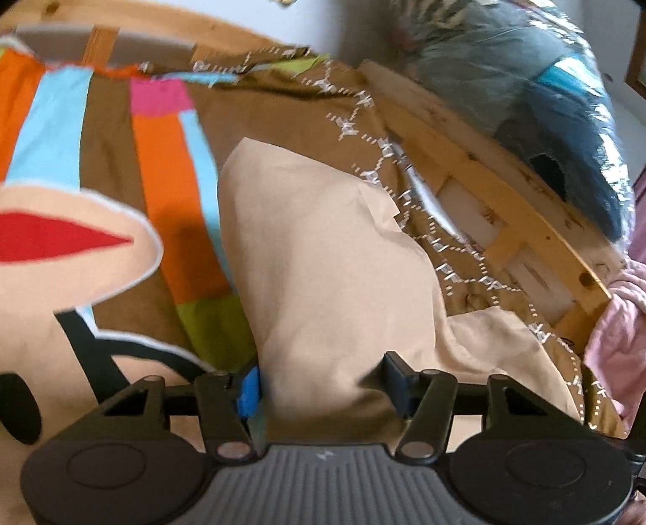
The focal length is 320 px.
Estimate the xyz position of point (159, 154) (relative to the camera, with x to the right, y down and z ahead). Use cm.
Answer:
(-18.2, -12.3, 30.0)

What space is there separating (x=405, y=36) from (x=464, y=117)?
0.231 meters

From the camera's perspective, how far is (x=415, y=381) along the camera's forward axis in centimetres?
10.2

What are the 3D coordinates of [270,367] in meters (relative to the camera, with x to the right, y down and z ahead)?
(-0.023, 0.045, 0.128)

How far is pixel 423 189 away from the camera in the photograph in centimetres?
54.7

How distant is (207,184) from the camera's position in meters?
0.324

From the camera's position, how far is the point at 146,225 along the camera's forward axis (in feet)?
0.853

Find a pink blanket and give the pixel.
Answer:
(622, 328)

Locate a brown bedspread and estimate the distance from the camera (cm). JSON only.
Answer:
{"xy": [280, 104], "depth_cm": 45.8}

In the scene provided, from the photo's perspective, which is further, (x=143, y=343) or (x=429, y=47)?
(x=429, y=47)

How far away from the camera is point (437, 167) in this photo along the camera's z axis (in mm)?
566

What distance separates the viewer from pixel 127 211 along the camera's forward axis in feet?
0.822

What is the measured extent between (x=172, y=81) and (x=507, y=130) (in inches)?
22.25

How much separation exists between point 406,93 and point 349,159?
0.300 meters

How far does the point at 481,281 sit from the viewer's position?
404 millimetres

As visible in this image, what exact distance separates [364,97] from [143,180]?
1.317 ft

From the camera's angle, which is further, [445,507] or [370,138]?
[370,138]

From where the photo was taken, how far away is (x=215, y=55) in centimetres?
44.9

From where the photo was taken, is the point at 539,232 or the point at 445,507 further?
the point at 539,232
